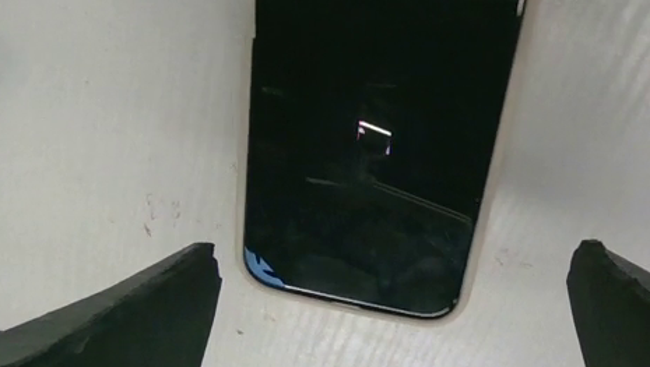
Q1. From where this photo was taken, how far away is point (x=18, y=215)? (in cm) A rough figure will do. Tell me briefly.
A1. Along the camera's viewing axis, point (x=18, y=215) is 22 centimeters out.

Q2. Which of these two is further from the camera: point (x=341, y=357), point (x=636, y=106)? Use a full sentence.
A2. Comparing point (x=341, y=357) with point (x=636, y=106), the object at greater depth is point (x=341, y=357).

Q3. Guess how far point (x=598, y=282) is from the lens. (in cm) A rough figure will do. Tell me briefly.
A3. From the lens, point (x=598, y=282) is about 12 centimeters away.

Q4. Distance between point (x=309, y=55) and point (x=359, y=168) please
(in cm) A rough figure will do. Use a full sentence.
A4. The real-world distance between point (x=309, y=55) and point (x=359, y=168) is approximately 3 centimeters.

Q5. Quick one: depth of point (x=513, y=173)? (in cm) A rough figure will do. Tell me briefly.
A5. The photo places point (x=513, y=173) at a depth of 17 centimeters.

